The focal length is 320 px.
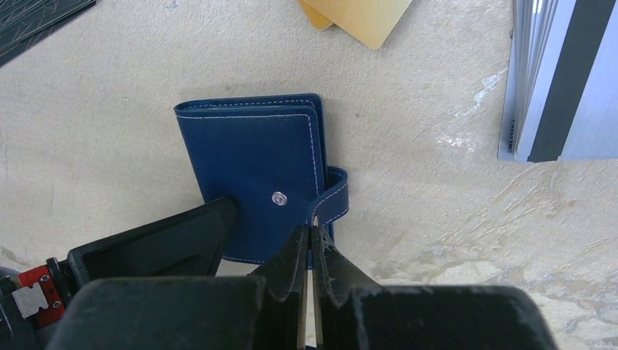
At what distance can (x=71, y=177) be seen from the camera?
211mm

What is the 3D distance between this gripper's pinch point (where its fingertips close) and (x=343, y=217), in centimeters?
5.0

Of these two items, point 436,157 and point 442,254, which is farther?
point 442,254

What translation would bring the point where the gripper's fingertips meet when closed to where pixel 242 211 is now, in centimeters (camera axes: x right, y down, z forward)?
(-4.0, -0.8, 3.7)

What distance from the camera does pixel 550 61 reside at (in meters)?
0.122

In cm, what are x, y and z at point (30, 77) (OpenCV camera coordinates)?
(-16.1, -5.7, 17.7)

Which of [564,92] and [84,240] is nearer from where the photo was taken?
[564,92]

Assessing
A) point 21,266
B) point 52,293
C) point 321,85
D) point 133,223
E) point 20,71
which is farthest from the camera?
point 21,266

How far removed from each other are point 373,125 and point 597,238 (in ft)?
0.469

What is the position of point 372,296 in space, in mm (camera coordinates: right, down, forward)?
(6, 12, 32)

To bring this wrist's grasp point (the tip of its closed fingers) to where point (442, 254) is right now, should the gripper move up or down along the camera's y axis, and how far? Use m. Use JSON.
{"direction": "down", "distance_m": 0.021}

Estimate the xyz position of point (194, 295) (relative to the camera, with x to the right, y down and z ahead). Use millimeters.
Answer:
(-12, 12, 32)

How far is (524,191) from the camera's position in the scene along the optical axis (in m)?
0.168

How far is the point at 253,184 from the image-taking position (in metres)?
0.173

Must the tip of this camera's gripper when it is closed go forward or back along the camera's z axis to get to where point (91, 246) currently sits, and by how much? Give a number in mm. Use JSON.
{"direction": "back", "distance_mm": 30}

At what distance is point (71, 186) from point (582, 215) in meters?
0.317

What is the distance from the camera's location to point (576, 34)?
0.116 meters

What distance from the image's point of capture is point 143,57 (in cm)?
16.1

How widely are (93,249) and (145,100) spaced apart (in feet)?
0.294

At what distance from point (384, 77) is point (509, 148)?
72 mm

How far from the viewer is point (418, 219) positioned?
187 mm

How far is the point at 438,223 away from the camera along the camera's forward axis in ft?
0.612

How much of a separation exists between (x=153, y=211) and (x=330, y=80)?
0.492 feet

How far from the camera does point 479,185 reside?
0.559 ft

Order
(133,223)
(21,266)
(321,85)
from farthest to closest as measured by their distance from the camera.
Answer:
1. (21,266)
2. (133,223)
3. (321,85)

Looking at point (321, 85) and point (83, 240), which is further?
point (83, 240)
